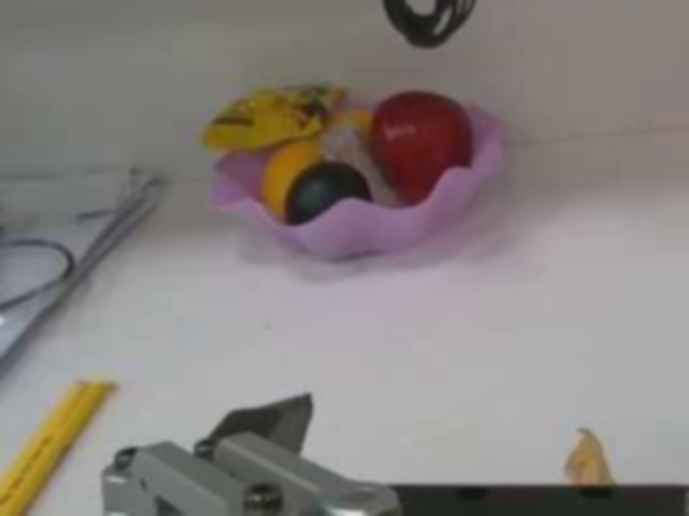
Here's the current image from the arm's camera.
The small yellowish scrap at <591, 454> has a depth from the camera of 0.29 m.
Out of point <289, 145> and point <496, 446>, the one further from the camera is point <289, 145>.
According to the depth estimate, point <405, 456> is 0.41 m from the camera.
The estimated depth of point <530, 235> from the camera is 0.57 m.
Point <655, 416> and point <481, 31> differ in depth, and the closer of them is point <655, 416>.
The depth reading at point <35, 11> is 0.72 m.
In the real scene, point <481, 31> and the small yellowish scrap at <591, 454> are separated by 0.46 m, point to point.
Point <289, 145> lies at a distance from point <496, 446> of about 0.31 m.
